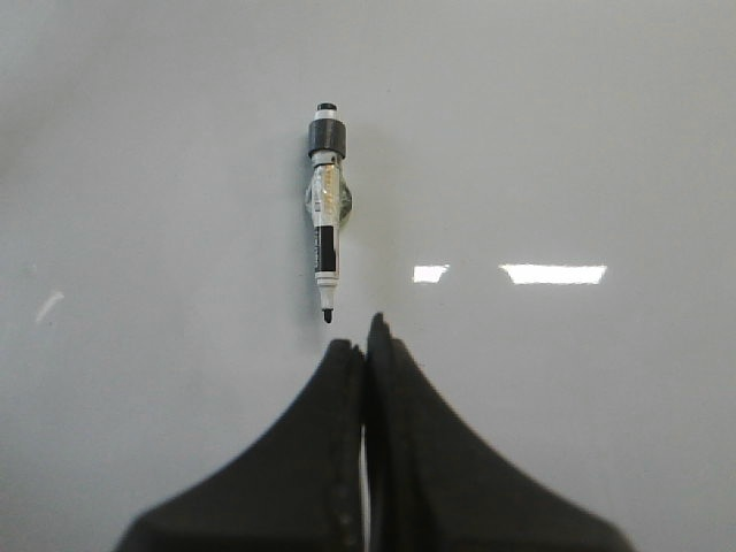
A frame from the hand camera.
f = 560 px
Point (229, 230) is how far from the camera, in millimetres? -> 372 mm.
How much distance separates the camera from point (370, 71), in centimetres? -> About 38 cm.
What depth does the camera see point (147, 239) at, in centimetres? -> I'd say 37 cm.
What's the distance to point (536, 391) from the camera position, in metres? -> It's about 0.35 m away.
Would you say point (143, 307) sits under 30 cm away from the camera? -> no
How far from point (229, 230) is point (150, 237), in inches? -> Best guess: 2 in.
